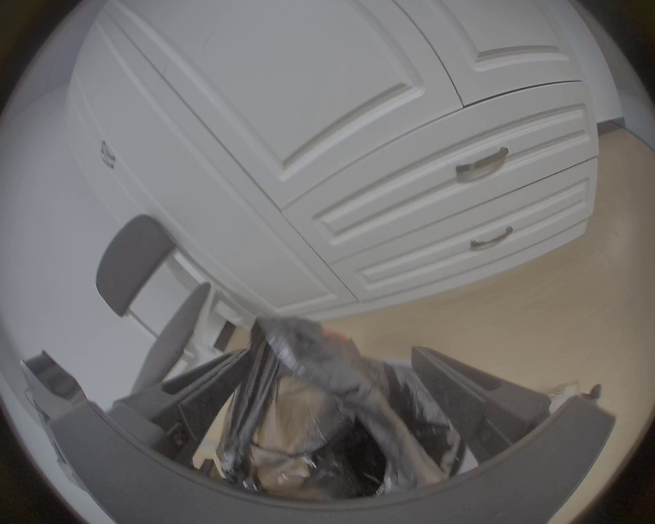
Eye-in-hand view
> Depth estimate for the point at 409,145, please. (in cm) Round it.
24
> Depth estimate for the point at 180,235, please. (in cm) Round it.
49
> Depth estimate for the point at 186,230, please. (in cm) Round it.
46
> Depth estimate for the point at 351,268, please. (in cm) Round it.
46
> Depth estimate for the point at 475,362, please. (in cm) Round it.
30
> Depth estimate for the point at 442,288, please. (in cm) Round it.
47
